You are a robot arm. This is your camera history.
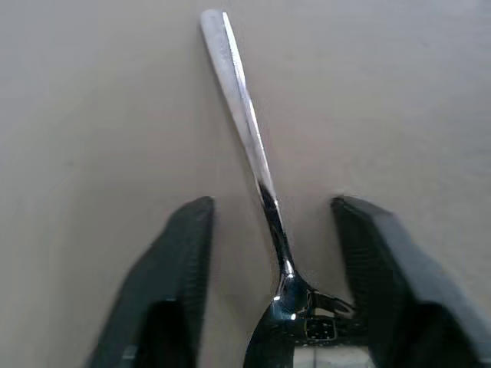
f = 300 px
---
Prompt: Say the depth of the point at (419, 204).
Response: 0.096 m

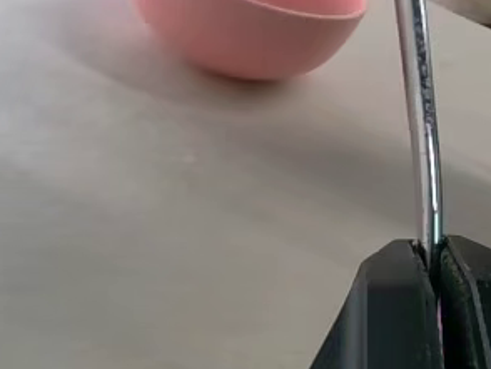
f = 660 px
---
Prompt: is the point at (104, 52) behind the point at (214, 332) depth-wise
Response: yes

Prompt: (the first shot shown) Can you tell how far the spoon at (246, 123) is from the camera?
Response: 0.111 m

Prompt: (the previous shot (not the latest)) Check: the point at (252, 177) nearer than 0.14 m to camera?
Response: yes

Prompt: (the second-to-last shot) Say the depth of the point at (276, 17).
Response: 0.124 m

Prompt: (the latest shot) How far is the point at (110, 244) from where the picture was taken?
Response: 0.231 m

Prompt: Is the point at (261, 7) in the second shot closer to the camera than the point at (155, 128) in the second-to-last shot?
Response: no

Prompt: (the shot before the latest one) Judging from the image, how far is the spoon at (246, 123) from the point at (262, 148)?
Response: 0.012 m

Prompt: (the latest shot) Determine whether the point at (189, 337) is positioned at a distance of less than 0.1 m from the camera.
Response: no

